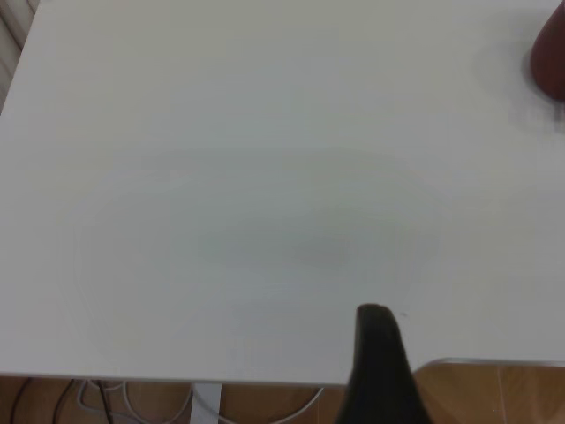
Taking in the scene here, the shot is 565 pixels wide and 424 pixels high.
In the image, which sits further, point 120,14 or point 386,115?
point 120,14

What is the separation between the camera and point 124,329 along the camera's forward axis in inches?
18.00

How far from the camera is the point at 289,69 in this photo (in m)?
0.582

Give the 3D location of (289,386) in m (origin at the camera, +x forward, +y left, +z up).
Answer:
(0.437, -0.001, -0.135)

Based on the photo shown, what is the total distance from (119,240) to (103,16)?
0.283 meters

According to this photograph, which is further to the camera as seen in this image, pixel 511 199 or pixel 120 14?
pixel 120 14

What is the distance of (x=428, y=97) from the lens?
56.4cm

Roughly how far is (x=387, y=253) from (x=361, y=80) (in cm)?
19.8

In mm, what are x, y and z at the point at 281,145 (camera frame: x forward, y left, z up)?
(540, 7, 73)

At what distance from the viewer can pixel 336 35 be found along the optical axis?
60.2 centimetres

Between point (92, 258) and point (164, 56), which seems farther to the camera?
point (164, 56)

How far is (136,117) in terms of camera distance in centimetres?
55.5

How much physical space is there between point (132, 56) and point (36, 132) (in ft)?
0.429

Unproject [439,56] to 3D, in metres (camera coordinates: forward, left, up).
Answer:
(0.588, -0.163, 0.174)

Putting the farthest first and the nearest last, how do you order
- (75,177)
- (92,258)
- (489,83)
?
1. (489,83)
2. (75,177)
3. (92,258)

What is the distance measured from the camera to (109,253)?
48.9 centimetres

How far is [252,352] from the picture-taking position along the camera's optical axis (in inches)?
17.62

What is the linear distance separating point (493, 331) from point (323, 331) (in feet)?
0.465

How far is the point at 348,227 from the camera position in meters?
0.499

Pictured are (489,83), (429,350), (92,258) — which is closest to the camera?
(429,350)

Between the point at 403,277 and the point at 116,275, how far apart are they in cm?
25.3

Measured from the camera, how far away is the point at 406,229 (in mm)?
497

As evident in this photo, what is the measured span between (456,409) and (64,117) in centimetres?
81.1
